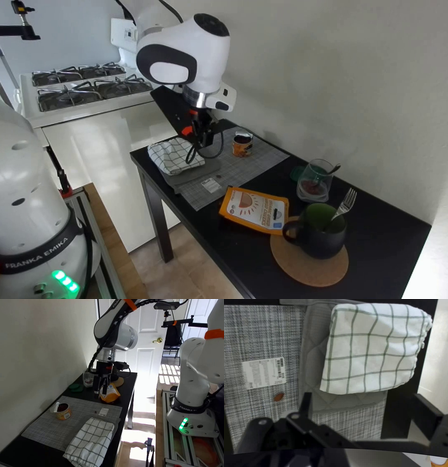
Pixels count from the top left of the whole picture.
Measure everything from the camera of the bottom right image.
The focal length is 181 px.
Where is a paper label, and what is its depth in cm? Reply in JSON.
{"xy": [264, 373], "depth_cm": 27.2}
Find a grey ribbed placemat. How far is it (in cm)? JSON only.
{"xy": [253, 333], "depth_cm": 24.7}
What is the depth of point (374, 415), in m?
0.41
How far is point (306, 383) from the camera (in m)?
0.30
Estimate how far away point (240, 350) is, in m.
0.25
